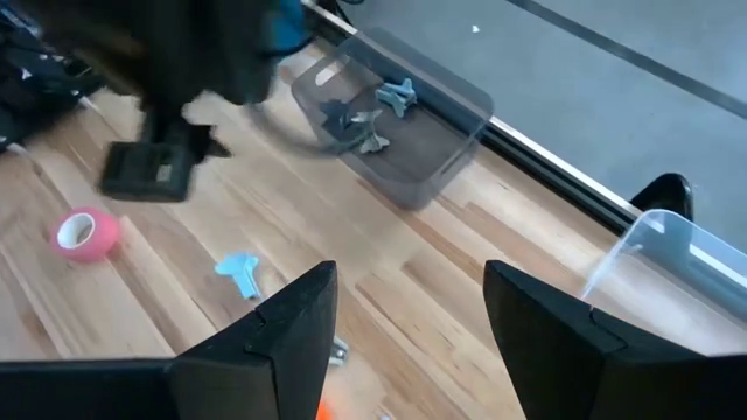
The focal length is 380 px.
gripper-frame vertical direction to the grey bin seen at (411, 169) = down
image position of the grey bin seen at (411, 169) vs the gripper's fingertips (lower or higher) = higher
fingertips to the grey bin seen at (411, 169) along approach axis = 13.9 inches
